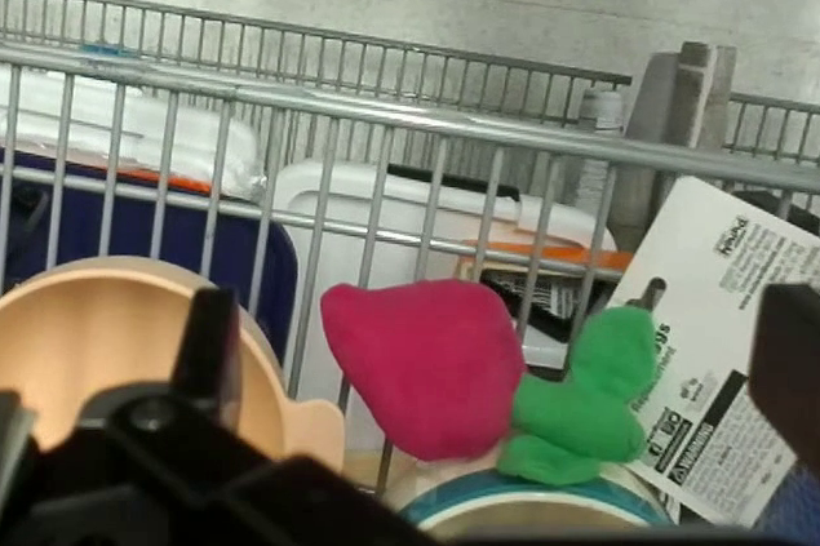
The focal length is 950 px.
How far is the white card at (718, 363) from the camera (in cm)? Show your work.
Physical span: about 10.0 cm
Opposite edges: (651, 483), (796, 226)
Apparent span = sqrt((796 - 651)^2 + (483 - 226)^2) = 295 px
Distance = focal length * physical span / apparent span = 950 * 10.0 / 295 = 32.2 cm
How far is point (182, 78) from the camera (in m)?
0.343
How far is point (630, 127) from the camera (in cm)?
88.5
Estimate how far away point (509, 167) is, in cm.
95.3
